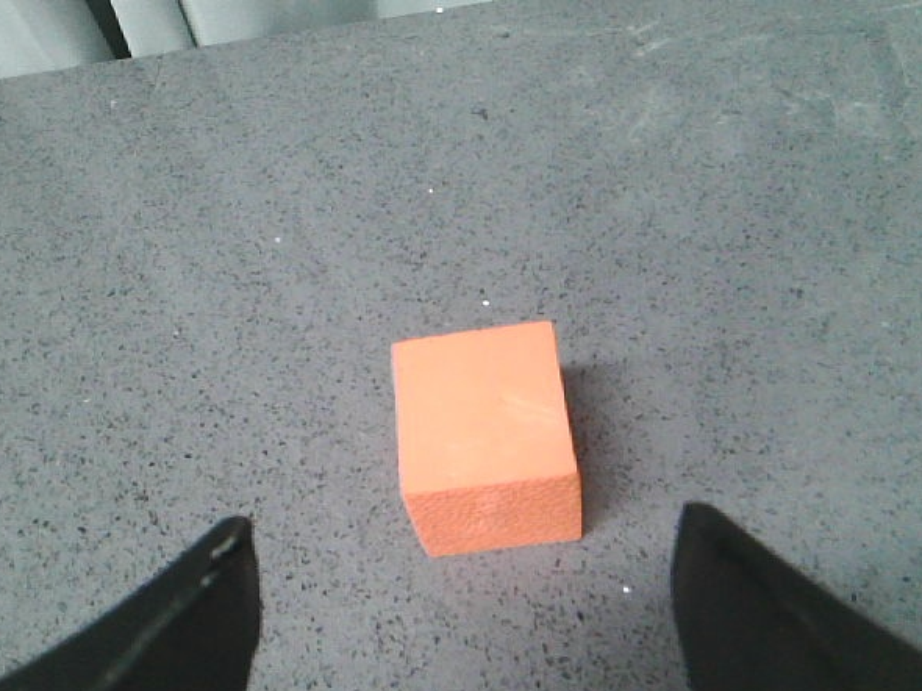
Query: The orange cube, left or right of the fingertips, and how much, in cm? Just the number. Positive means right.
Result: 0.5
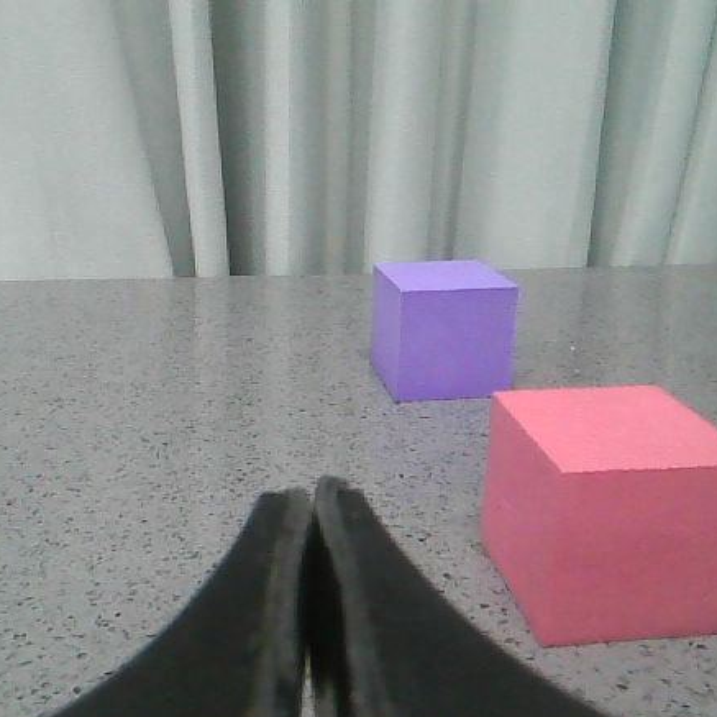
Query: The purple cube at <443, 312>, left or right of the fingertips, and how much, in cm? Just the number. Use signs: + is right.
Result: 7.2
